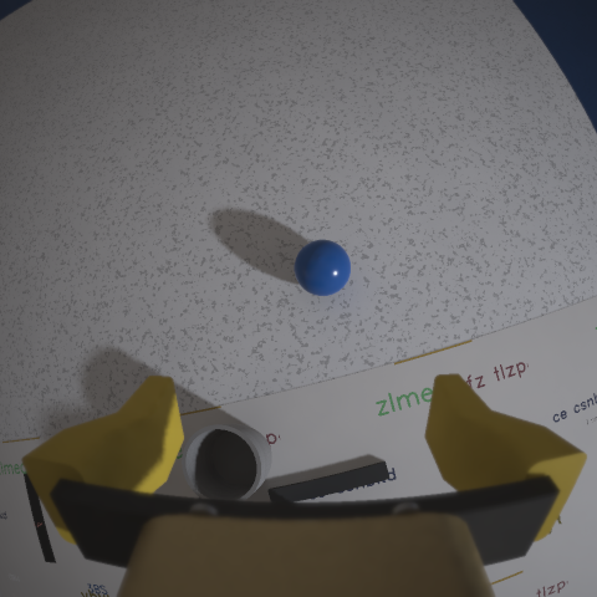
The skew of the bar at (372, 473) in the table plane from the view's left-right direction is 14 degrees.
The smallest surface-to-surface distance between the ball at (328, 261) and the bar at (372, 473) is 4.6 inches.
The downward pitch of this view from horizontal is 73 degrees.
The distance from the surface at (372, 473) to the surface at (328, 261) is 5.6 inches.
